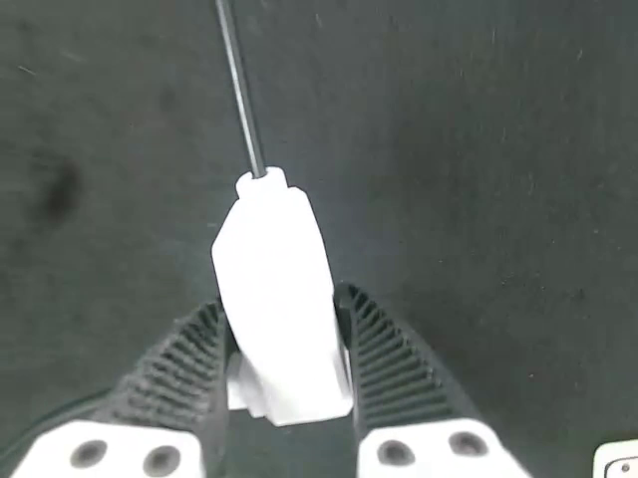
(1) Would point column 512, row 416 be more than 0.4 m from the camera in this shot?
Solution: No
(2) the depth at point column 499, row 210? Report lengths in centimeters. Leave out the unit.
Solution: 22.1
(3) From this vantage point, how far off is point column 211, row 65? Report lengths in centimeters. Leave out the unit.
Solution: 20.3
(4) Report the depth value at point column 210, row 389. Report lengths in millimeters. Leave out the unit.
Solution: 89
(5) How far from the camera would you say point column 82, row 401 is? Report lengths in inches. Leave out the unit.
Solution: 8.1
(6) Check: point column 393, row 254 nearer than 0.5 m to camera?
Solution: Yes
